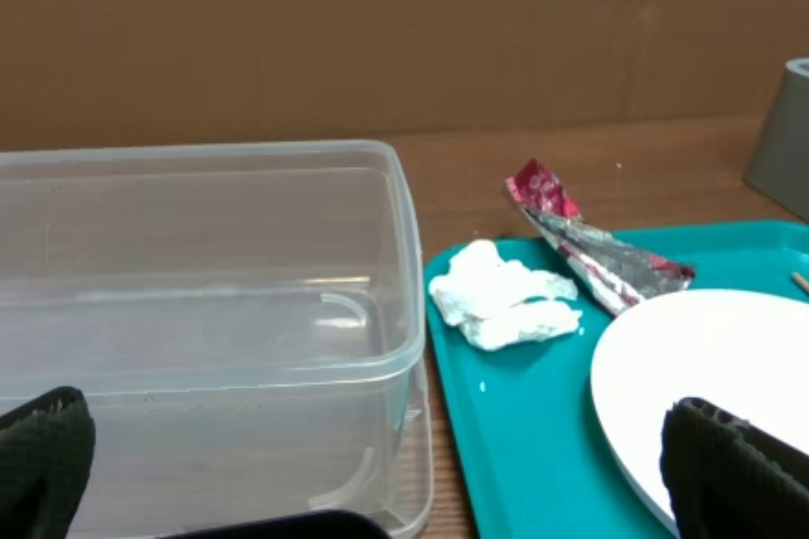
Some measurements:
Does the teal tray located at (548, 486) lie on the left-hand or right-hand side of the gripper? right
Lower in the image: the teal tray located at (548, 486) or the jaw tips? the teal tray located at (548, 486)
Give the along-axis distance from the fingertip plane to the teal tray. 0.115 meters
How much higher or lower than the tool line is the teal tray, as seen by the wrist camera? 0.158 meters down
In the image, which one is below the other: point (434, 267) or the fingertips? the fingertips
